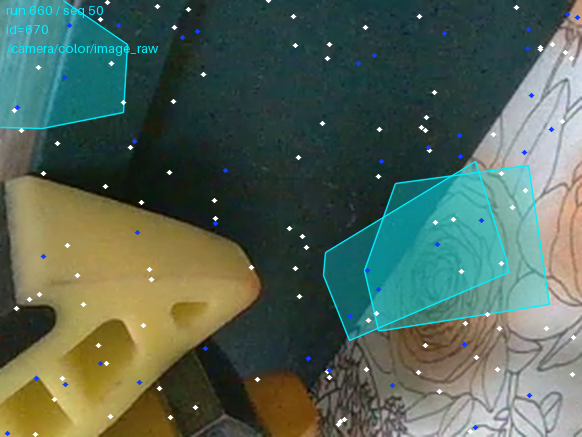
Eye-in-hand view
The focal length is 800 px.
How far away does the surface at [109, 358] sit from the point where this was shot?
Approx. 11.2 centimetres
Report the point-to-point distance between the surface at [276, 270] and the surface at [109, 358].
Approx. 4.9 centimetres
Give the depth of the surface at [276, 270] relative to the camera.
Approx. 15.4 centimetres
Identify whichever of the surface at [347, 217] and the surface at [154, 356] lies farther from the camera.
The surface at [347, 217]
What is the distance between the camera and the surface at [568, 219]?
Approx. 12.4 centimetres
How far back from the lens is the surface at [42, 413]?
Approx. 10.7 centimetres
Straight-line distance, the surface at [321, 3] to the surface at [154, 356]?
Approx. 5.8 centimetres
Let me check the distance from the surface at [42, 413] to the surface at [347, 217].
Approx. 6.8 centimetres
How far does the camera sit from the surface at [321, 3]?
Approx. 12.3 centimetres
